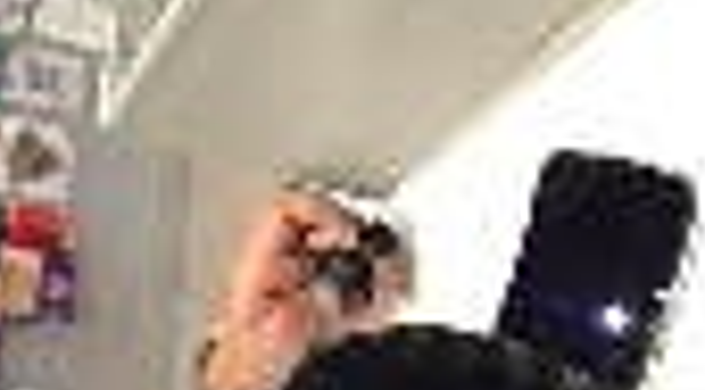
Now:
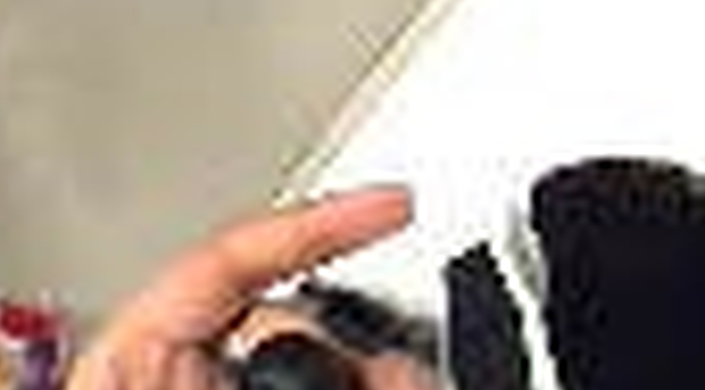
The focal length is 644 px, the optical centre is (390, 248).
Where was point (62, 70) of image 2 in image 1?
out of view
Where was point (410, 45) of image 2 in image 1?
out of view
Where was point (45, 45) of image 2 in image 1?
out of view
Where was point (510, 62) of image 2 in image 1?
out of view
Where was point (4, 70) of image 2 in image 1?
out of view
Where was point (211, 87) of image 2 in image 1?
out of view
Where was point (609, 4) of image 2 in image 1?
out of view
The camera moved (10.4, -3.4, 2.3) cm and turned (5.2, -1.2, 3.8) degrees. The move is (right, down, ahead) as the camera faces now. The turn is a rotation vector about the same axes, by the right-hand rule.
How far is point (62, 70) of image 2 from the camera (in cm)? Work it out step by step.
In image 1: out of view, so can't triangulate
Estimated depth ≈ 18.8 cm
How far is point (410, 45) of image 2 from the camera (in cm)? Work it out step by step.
In image 1: out of view, so can't triangulate
Estimated depth ≈ 22.4 cm
